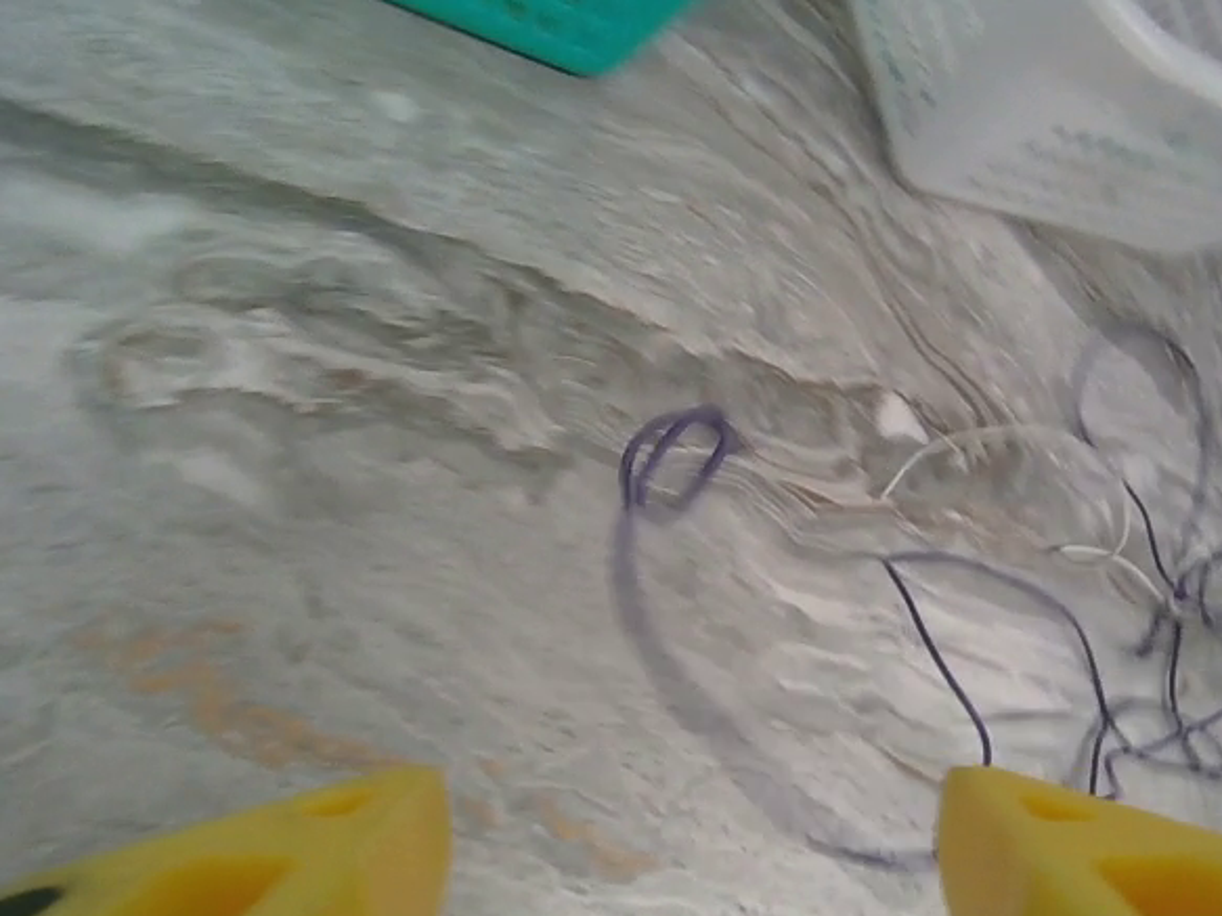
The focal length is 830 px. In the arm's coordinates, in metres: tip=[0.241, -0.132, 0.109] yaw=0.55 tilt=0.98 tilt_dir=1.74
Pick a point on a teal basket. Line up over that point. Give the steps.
Teal basket: at (579, 36)
Going straight down, the gripper lands at: (467, 843)
Gap right in the picture ≈ -0.001 m
Gap up in the picture ≈ 0.214 m
Picture right, in the arm's axes = (cos(yaw), sin(yaw)) = (cos(0.55), sin(0.55)) = (0.853, 0.523)
Picture up, in the arm's axes = (-sin(yaw), cos(yaw)) = (-0.523, 0.853)
Move = gap right * picture right + gap up * picture up = -0.001 * (0.853, 0.523) + 0.214 * (-0.523, 0.853) = (-0.113, 0.182) m
Goal = tip + move = (0.241, -0.132) + (-0.113, 0.182) = (0.128, 0.050) m
Distance to move = sqrt((-0.113)^2 + 0.182^2) = 0.214 m
Lined up before the move (within 0.02 m)? 0.214 >= 0.02, so no
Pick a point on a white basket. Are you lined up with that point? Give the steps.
White basket: at (1147, 124)
Going straight down, the gripper lands at: (467, 843)
Gap right in the picture ≈ 0.172 m
Gap up in the picture ≈ 0.216 m
Picture right, in the arm's axes = (cos(yaw), sin(yaw)) = (cos(0.55), sin(0.55)) = (0.853, 0.523)
Picture up, in the arm's axes = (-sin(yaw), cos(yaw)) = (-0.523, 0.853)
Move = gap right * picture right + gap up * picture up = 0.172 * (0.853, 0.523) + 0.216 * (-0.523, 0.853) = (0.034, 0.274) m
Goal = tip + move = (0.241, -0.132) + (0.034, 0.274) = (0.275, 0.142) m
Distance to move = sqrt(0.034^2 + 0.274^2) = 0.276 m
Lined up (within 0.02 m)? 0.276 >= 0.02, so no
